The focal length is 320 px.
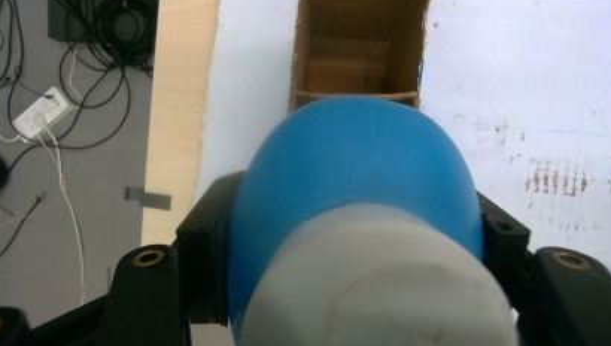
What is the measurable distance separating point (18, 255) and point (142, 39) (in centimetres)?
83.8

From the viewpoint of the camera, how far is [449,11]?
0.392 metres

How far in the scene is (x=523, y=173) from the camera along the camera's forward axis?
15.73 inches

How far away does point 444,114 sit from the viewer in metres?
0.401

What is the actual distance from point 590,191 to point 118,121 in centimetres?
113.3

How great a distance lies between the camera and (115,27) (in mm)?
946

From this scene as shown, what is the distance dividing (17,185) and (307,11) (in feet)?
4.012

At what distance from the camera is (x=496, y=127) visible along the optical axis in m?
0.398

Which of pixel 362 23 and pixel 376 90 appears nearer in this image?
pixel 362 23

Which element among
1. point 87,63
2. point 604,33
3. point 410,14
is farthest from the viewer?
point 87,63

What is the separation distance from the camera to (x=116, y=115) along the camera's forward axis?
3.285 feet

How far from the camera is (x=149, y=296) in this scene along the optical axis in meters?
0.066

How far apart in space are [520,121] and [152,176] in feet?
1.564

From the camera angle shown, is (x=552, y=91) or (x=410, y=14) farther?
(x=552, y=91)

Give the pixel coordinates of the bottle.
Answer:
(356, 188)

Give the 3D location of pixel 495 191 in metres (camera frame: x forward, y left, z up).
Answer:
(0.403, -0.237, -0.023)

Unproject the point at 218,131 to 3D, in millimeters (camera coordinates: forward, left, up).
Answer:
(408, 111, 52)

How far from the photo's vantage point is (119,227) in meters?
1.037
